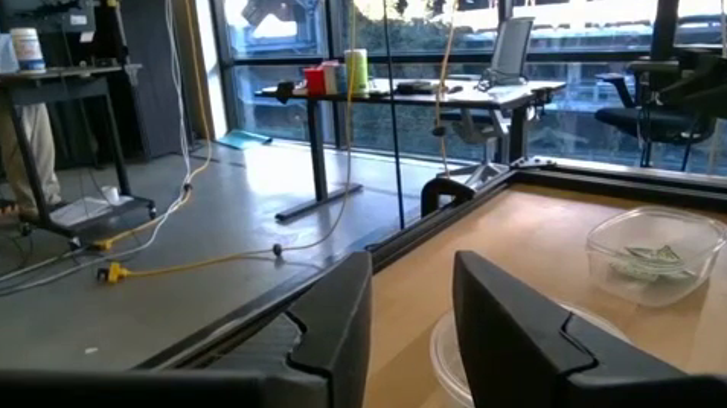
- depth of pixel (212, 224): 313.5 centimeters
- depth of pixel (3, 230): 322.8 centimeters
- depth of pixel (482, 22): 337.1 centimeters
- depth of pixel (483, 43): 340.2 centimeters
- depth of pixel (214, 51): 486.1 centimeters
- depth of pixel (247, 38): 475.2 centimeters
